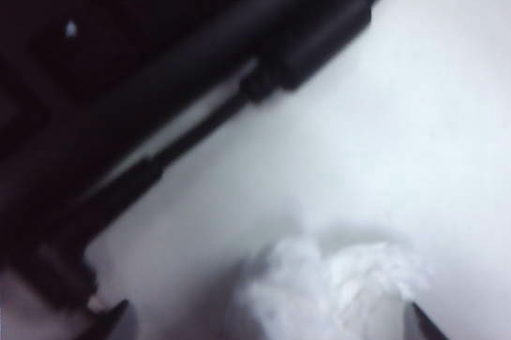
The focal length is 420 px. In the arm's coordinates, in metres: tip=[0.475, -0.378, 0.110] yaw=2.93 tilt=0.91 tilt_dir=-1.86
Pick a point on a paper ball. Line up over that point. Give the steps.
Paper ball: at (328, 299)
Where the gripper would land: (265, 307)
Error right in the image ≈ 0.015 m
Error up in the image ≈ 0.002 m
Image right, in the arm's axes = (cos(yaw), sin(yaw)) = (cos(2.93), sin(2.93)) = (-0.978, 0.210)
Image up, in the arm's axes = (-sin(yaw), cos(yaw)) = (-0.210, -0.978)
Move = error right * image right + error up * image up = 0.015 * (-0.978, 0.210) + 0.002 * (-0.210, -0.978) = (-0.015, 0.001) m
Goal = tip + move = (0.475, -0.378) + (-0.015, 0.001) = (0.460, -0.377) m
Distance to move = sqrt((-0.015)^2 + 0.001^2) = 0.015 m
Lined up before the move (within 0.02 m)? 0.015 < 0.02, so yes
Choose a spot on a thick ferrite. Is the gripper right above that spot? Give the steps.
Thick ferrite: at (309, 42)
Where the gripper would land: (265, 307)
Error right in the image ≈ 0.008 m
Error up in the image ≈ 0.065 m
Image right, in the arm's axes = (cos(yaw), sin(yaw)) = (cos(2.93), sin(2.93)) = (-0.978, 0.210)
Image up, in the arm's axes = (-sin(yaw), cos(yaw)) = (-0.210, -0.978)
Move = error right * image right + error up * image up = 0.008 * (-0.978, 0.210) + 0.065 * (-0.210, -0.978) = (-0.021, -0.062) m
Goal = tip + move = (0.475, -0.378) + (-0.021, -0.062) = (0.454, -0.440) m
Distance to move = sqrt((-0.021)^2 + (-0.062)^2) = 0.065 m
Lined up (within 0.02 m)? 0.065 >= 0.02, so no
